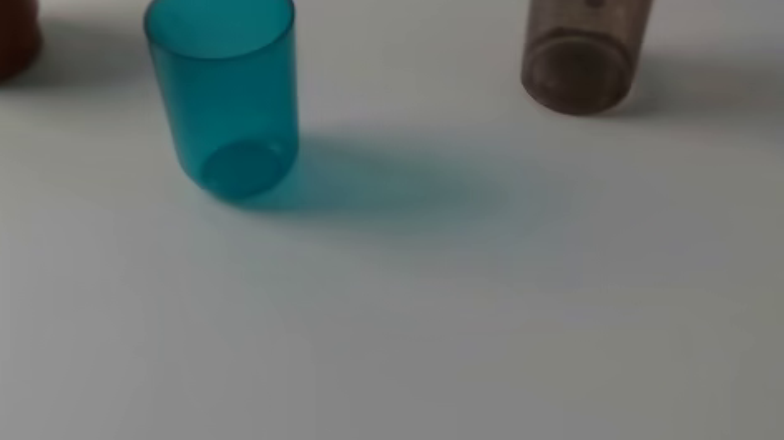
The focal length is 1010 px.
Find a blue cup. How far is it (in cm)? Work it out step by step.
Pixel: (220, 29)
Edge pixels: (164, 101), (295, 68)
Apparent span = √((295 - 164)² + (101 - 68)²) = 135 px
Physical span ≈ 6.0 cm
Depth = focal length · physical span / apparent span = 1010 · 6.0 / 135 = 44.9 cm
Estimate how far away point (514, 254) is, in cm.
47.4
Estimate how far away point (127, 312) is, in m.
0.453
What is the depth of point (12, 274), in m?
0.469
